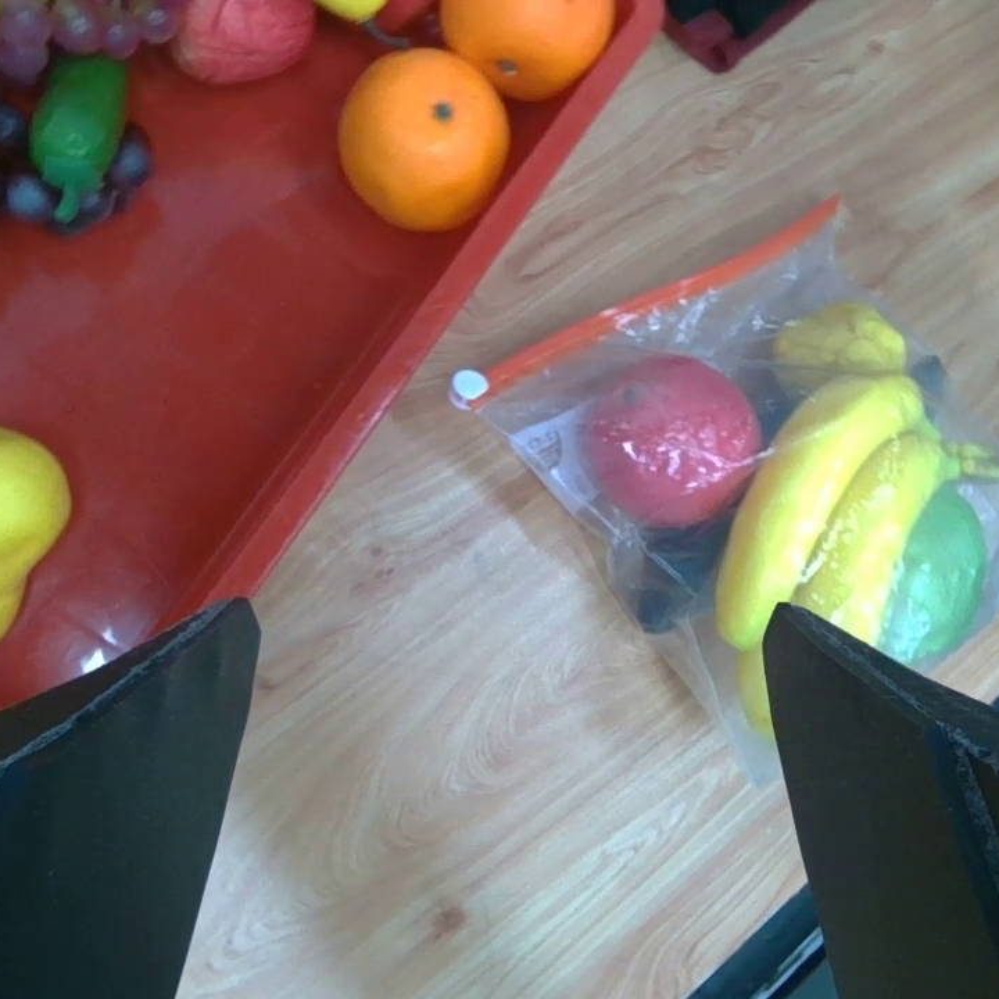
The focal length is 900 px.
Measured from the fingertips, the banana at [856, 411] is 299 millimeters away.
To grasp the red apple at [672, 428], the jaws have to slide right.
The remaining forward travel before the fingers are even with the red apple at [672, 428] is 203 millimeters.
